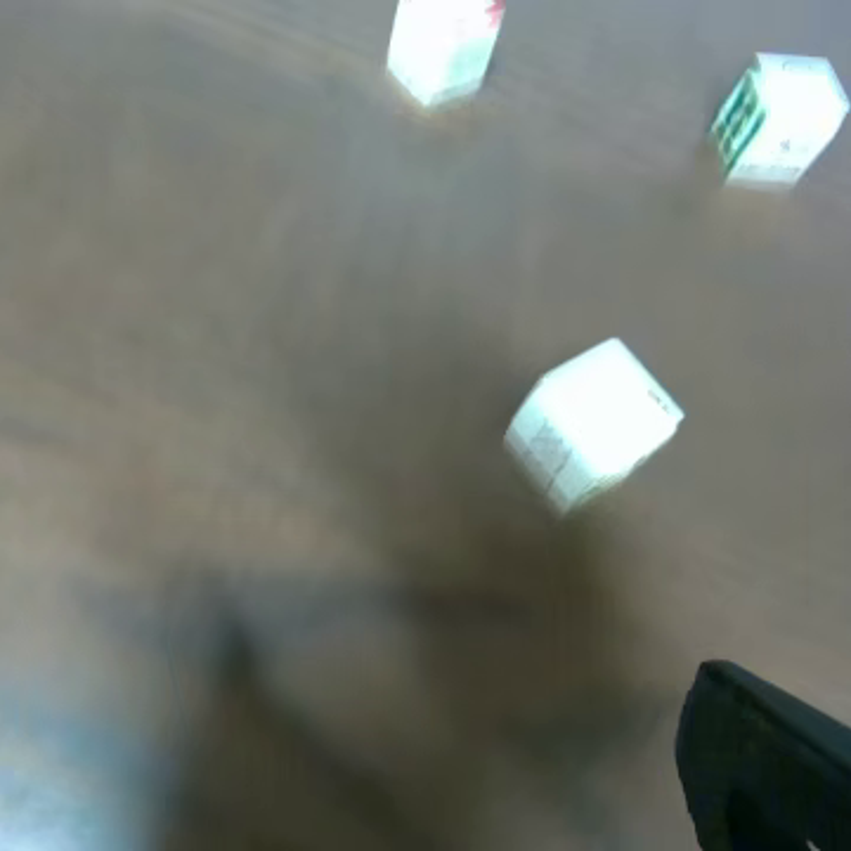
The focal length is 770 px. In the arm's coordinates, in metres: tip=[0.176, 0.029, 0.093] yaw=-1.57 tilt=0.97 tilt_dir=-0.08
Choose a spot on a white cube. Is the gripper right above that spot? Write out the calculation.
White cube: at (596, 417)
Spot straight below the gripper: (267, 771)
Offset right in the image ≈ 0.086 m
Offset up in the image ≈ 0.089 m
Image right, in the arm's axes = (cos(yaw), sin(yaw)) = (cos(-1.57), sin(-1.57)) = (0.001, -1.000)
Image up, in the arm's axes = (-sin(yaw), cos(yaw)) = (1.000, 0.001)
Move = offset right * image right + offset up * image up = 0.086 * (0.001, -1.000) + 0.089 * (1.000, 0.001) = (0.089, -0.086) m
New position = tip + move = (0.176, 0.029) + (0.089, -0.086) = (0.265, -0.057) m
Length of the move = sqrt(0.089^2 + (-0.086)^2) = 0.124 m
Lined up (within 0.02 m)? 0.124 >= 0.02, so no
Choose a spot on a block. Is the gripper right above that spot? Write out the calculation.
Block: at (436, 43)
Spot straight below the gripper: (267, 771)
Offset right in the image ≈ 0.051 m
Offset up in the image ≈ 0.252 m
Image right, in the arm's axes = (cos(yaw), sin(yaw)) = (cos(-1.57), sin(-1.57)) = (0.001, -1.000)
Image up, in the arm's axes = (-sin(yaw), cos(yaw)) = (1.000, 0.001)
Move = offset right * image right + offset up * image up = 0.051 * (0.001, -1.000) + 0.252 * (1.000, 0.001) = (0.252, -0.051) m
New position = tip + move = (0.176, 0.029) + (0.252, -0.051) = (0.428, -0.022) m
Length of the move = sqrt(0.252^2 + (-0.051)^2) = 0.257 m
Lined up (within 0.02 m)? 0.257 >= 0.02, so no
